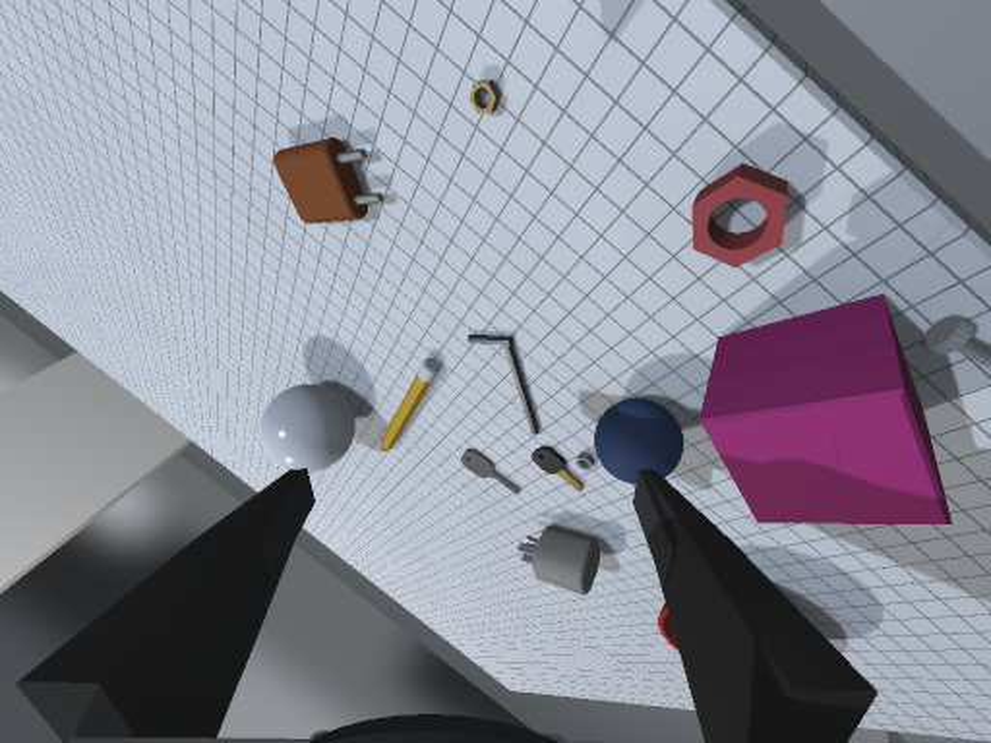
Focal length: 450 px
Would the key at (554, 465) remain out ahead of the end effector after it moves 5 cm forward?
Options: Yes | No
=> Yes
Work out how much the end effector should move sideways and vertically to point at the nut at (753, 238).
Options: left by 9.0 cm / up by 7.1 cm | right by 9.0 cm / up by 7.1 cm | left by 9.0 cm / down by 7.1 cm | right by 9.0 cm / down by 7.1 cm
=> right by 9.0 cm / up by 7.1 cm
Would the gripper have to move left or right to meet the key at (554, 465)?
Options: right | left
=> right
What's the hand-relative offset to the charger at (324, 180)?
Options: right by 7.4 cm / up by 8.4 cm / forward by 11.3 cm | left by 7.4 cm / up by 8.4 cm / forward by 11.3 cm | left by 7.4 cm / down by 8.4 cm / forward by 11.3 cm | right by 7.4 cm / down by 8.4 cm / forward by 11.3 cm
=> left by 7.4 cm / up by 8.4 cm / forward by 11.3 cm
What is the current distance between the fingertips and the nut at (477, 97)?
Options: 22.0 cm | 13.9 cm
=> 13.9 cm
